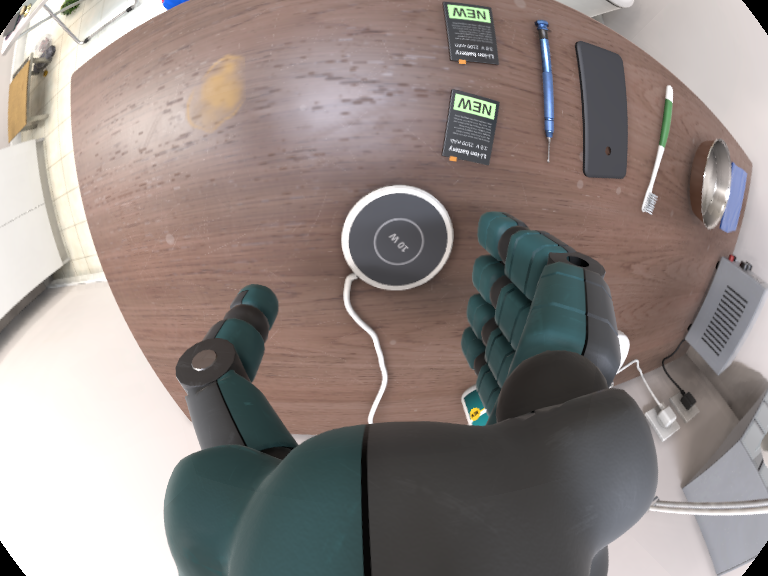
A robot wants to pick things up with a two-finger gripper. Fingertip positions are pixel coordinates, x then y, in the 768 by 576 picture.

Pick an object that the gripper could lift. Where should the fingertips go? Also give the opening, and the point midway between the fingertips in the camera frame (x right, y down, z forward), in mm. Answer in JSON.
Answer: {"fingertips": [[531, 87], [557, 92]], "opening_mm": 31, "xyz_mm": [146, -180, 176]}

